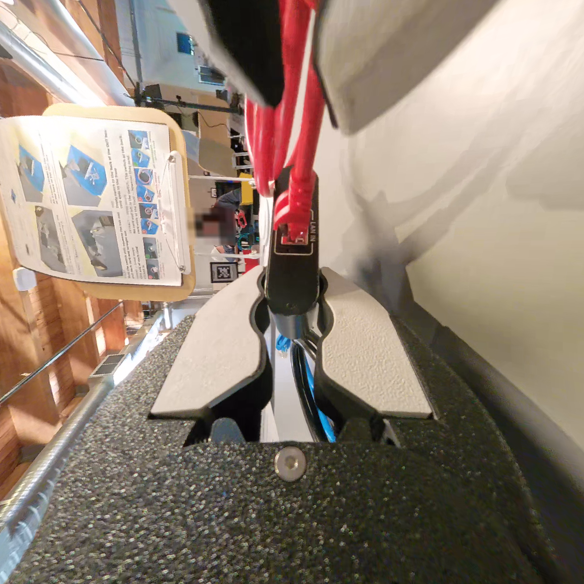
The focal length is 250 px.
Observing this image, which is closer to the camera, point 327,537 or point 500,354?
point 327,537

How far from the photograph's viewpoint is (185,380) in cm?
7.0

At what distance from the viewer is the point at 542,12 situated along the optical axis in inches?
2.60

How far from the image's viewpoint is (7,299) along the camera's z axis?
2712 mm

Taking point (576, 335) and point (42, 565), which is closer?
point (42, 565)

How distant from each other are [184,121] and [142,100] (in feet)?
7.47

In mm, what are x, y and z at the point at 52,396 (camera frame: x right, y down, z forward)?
(-2911, 1264, 3109)

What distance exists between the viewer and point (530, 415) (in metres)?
0.07

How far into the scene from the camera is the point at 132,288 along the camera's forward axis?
516mm

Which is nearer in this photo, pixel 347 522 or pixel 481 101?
pixel 347 522

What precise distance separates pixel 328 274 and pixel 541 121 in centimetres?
8.1

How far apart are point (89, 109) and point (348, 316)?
56.5 cm

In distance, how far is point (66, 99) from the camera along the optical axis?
121.43 inches

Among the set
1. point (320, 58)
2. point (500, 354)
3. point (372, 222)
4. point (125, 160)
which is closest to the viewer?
point (320, 58)

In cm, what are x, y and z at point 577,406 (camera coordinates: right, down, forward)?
(7.0, 2.8, 6.3)

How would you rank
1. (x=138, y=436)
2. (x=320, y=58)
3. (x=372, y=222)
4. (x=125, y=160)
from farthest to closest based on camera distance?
(x=125, y=160) → (x=372, y=222) → (x=138, y=436) → (x=320, y=58)

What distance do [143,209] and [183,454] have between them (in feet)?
1.70

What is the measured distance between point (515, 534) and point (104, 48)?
7.23 m

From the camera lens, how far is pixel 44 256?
523 millimetres

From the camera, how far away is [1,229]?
256.8 centimetres

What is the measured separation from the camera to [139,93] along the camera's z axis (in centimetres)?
130.3

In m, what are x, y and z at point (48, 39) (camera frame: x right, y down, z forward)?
(-2.931, -3.051, 3.061)

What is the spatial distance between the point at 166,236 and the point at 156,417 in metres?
0.48
